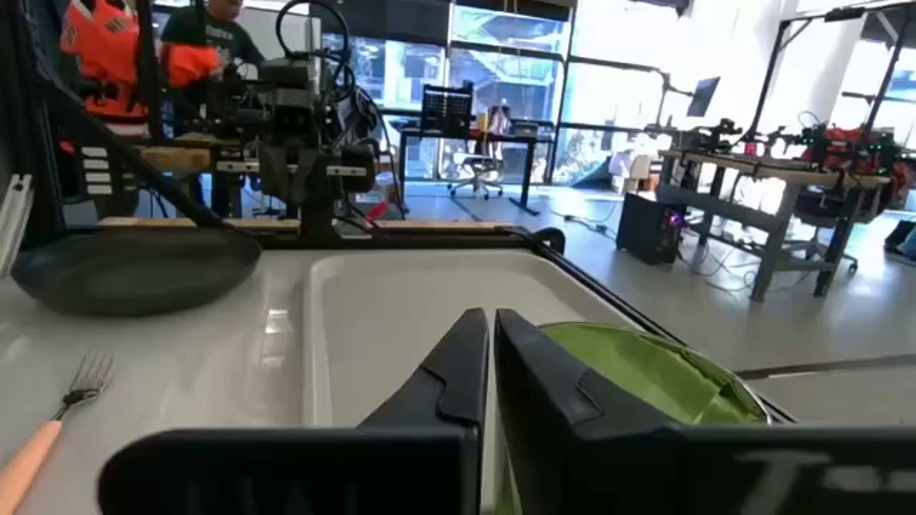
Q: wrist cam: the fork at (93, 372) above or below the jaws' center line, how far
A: Down: 0.176 meters.
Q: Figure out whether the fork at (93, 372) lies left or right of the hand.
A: Left.
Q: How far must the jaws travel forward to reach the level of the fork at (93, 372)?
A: 0.240 meters.
